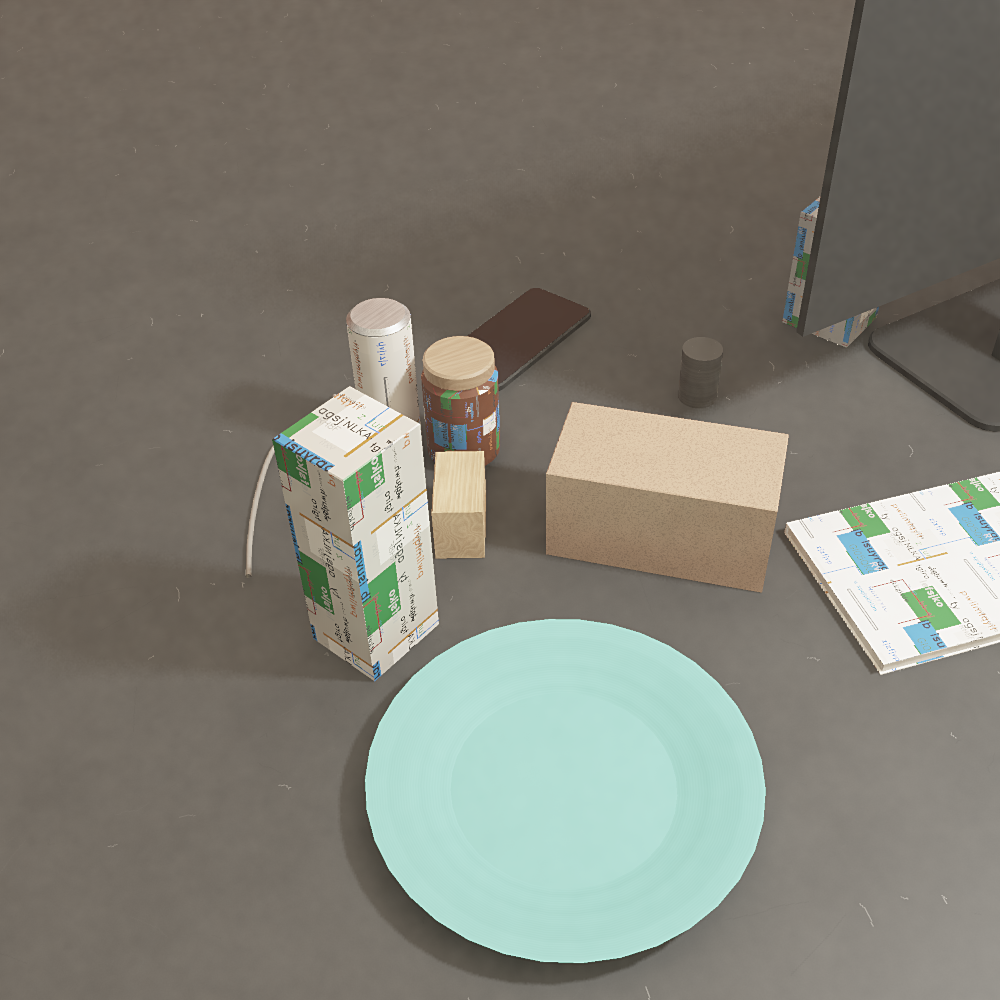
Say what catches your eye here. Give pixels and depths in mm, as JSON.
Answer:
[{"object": "box", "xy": [360, 528], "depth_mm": 760}, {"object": "can", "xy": [384, 354], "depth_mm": 964}]

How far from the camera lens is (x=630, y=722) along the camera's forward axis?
2.701ft

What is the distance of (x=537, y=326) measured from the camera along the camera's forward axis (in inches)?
45.87

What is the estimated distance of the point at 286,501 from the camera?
79.0cm

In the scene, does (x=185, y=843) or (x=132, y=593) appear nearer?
(x=185, y=843)

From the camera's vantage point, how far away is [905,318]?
1.156m

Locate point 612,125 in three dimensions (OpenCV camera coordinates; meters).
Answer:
(0.143, -0.476, 1.494)

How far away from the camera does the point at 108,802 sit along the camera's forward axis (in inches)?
31.16

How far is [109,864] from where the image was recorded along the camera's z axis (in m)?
0.758

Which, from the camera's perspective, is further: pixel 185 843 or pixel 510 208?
pixel 510 208

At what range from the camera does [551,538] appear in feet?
3.065

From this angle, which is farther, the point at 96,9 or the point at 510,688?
the point at 96,9

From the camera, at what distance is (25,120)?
5.076ft

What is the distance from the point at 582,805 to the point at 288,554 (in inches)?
12.97

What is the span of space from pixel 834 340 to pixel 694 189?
0.322m

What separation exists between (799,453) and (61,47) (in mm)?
1294

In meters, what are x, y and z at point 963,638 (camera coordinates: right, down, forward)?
(0.339, 0.101, 0.860)

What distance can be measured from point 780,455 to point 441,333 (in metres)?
0.412
